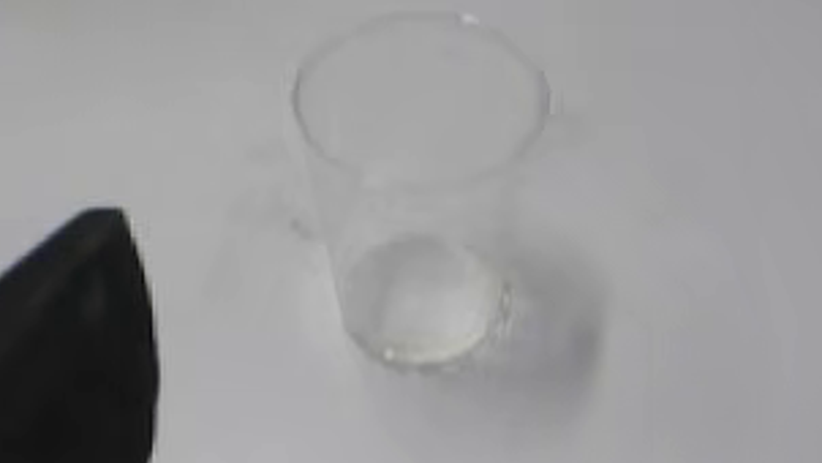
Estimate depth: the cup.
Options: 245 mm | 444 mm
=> 444 mm
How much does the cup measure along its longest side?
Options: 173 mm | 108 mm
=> 108 mm
